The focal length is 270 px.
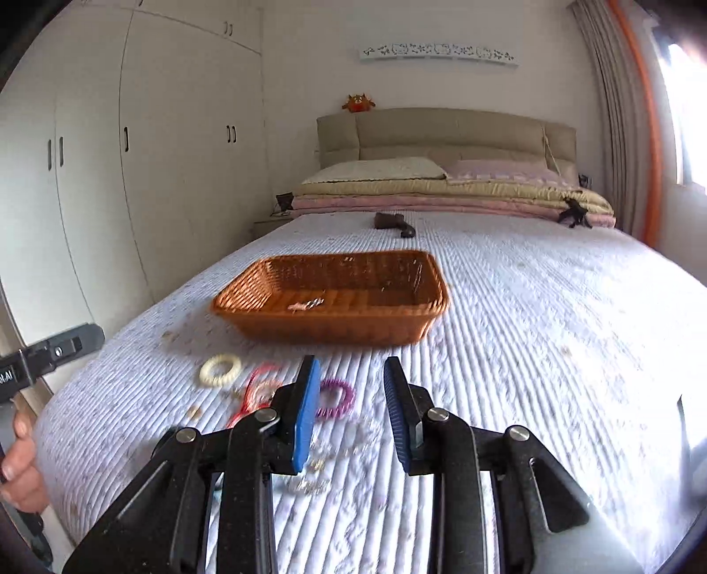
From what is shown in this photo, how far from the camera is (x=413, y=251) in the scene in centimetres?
40.8

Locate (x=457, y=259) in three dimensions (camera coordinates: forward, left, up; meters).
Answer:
(0.559, -0.227, 0.074)

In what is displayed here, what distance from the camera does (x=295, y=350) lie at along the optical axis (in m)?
0.319

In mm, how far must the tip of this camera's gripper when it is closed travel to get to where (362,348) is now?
187

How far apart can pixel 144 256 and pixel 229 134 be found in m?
1.020

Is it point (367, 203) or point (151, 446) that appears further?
point (367, 203)

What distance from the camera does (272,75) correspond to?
5.278ft

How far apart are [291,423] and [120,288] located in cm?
129.1

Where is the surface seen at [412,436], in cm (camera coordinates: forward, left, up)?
(7.1, -1.8, -4.2)

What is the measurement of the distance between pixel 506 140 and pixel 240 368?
1921 mm

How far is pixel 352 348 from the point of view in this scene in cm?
31.5

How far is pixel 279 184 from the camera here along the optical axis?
2.035 meters

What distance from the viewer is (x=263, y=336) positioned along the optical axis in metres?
0.332

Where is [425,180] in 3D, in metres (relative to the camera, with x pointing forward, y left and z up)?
(1.144, -0.337, 0.523)

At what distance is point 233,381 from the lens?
0.894 feet

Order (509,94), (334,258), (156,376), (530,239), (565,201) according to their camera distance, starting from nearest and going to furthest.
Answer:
(156,376) < (334,258) < (530,239) < (565,201) < (509,94)

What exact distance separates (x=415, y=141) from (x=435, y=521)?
6.087 ft

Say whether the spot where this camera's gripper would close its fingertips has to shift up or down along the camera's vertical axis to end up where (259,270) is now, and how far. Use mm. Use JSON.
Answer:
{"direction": "up", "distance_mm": 76}

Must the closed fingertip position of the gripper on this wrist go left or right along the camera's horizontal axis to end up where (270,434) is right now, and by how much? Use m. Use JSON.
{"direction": "left", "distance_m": 0.025}

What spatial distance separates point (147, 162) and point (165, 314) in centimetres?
104.6

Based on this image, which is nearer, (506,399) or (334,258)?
(506,399)

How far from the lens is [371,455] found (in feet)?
0.618

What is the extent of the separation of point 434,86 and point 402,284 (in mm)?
1829

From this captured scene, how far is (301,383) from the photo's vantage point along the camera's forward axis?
95 millimetres

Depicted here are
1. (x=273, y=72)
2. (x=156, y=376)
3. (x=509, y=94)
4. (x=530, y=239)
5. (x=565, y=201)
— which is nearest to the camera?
(x=156, y=376)

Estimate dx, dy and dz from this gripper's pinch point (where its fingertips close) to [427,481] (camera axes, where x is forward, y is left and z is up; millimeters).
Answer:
(30, -54, -101)
